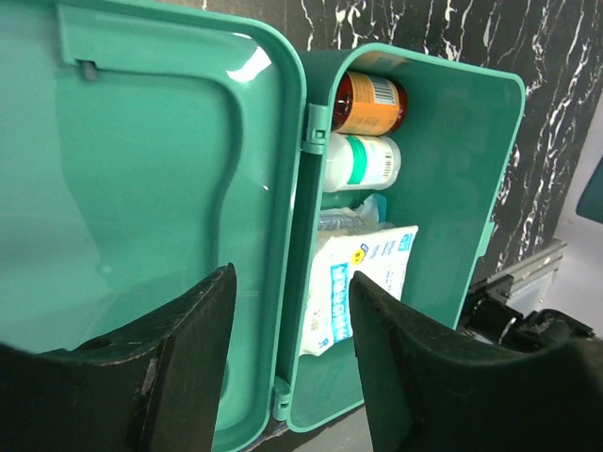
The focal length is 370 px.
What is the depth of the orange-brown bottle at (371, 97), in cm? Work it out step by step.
Physical size: about 4.1 cm
Edges: (367, 134), (374, 76)
Size in pixels = sqrt((374 - 367)^2 + (134 - 76)^2) = 58 px
Depth = focal length * physical size / size in pixels = 370 * 4.1 / 58 = 26.2 cm
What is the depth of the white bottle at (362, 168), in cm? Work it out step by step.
Physical size: about 4.0 cm
Edges: (361, 189), (365, 137)
Size in pixels = sqrt((365 - 361)^2 + (189 - 137)^2) = 52 px
Depth = focal length * physical size / size in pixels = 370 * 4.0 / 52 = 28.5 cm
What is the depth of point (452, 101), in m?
0.261
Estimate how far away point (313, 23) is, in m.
0.264
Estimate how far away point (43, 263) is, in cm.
15.6
